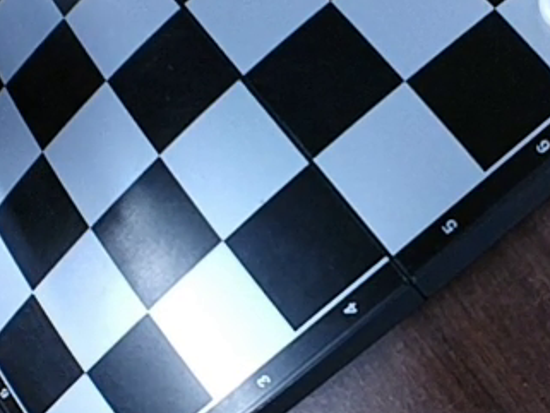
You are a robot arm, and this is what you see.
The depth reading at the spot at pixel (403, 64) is 14.7 centimeters.
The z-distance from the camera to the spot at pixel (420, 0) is 14.6 centimeters.
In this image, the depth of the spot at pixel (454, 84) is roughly 14.2 centimeters.
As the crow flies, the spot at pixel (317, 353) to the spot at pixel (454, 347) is 3.9 centimeters.
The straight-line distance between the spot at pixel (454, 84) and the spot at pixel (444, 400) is 8.8 centimeters.
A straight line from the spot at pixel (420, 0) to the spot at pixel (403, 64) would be 1.9 centimeters long.
